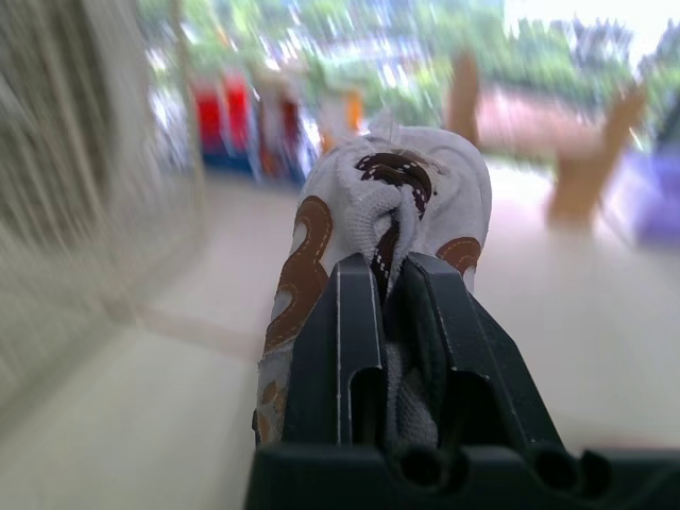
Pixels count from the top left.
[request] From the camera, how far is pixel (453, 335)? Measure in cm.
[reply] about 6.6 cm
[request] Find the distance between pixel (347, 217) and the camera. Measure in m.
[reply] about 0.101 m
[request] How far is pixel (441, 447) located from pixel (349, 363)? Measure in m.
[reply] about 0.022 m
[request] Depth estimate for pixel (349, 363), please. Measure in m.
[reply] about 0.061 m
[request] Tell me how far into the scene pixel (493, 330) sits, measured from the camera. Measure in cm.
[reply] about 6.8 cm
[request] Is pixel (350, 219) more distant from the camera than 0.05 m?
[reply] yes
